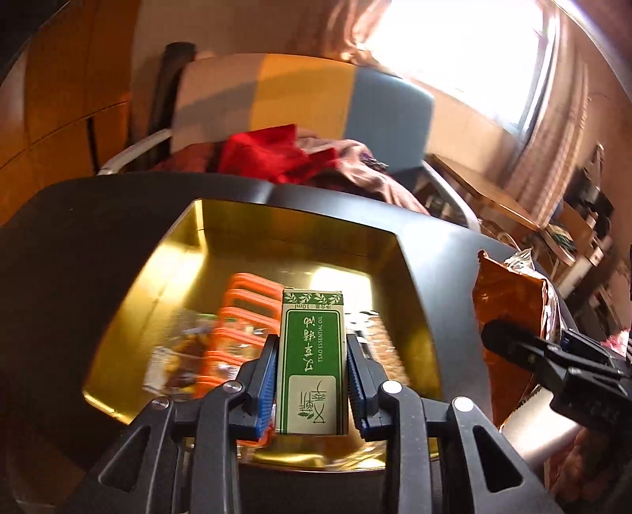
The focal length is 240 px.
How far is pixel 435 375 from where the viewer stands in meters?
0.175

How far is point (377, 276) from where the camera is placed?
1.048 ft

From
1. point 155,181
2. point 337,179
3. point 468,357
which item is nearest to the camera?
point 468,357

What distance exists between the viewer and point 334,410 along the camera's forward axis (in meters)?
0.087

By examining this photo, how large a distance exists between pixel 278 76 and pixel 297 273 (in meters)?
0.908

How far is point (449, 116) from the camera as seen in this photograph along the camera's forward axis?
0.989 meters

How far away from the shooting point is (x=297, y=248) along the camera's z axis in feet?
1.069

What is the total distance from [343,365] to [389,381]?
0.079 ft

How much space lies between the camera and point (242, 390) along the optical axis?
0.075 metres

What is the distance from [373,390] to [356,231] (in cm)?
26.0

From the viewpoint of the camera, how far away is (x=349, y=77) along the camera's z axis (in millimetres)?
727

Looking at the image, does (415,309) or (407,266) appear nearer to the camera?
(415,309)

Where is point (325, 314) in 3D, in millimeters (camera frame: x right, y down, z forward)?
(7, 18, 111)

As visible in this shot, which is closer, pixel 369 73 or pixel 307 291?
pixel 307 291

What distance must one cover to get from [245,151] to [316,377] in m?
0.714

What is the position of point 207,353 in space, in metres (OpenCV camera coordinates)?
(-0.069, 0.052, 0.146)

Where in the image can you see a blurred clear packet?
(178, 356)

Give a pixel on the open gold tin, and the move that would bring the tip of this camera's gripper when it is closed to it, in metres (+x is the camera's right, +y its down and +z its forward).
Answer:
(300, 233), offset (-0.013, -0.091, 0.192)

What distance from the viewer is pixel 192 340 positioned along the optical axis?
17.4 centimetres
